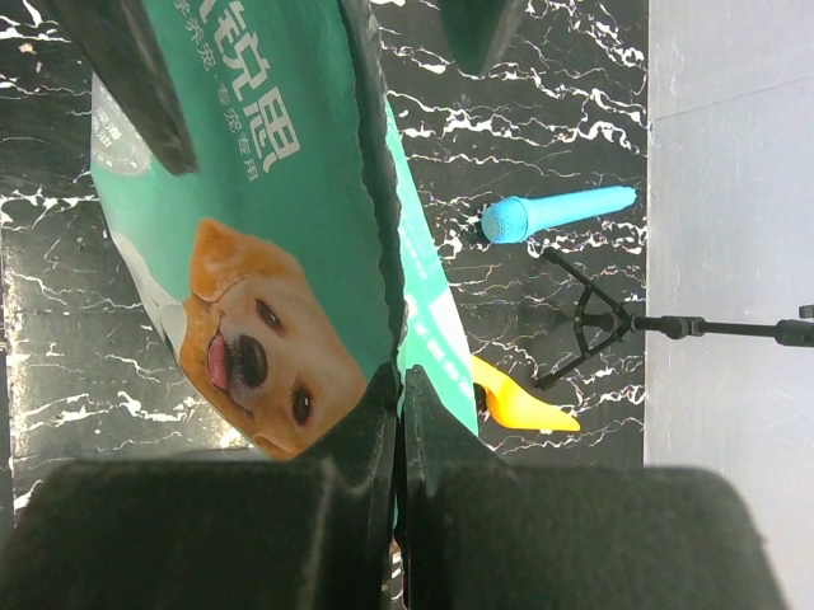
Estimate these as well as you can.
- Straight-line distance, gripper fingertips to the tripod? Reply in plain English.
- roughly 15.7 inches
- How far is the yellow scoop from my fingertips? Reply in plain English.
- The yellow scoop is 15.4 inches away.
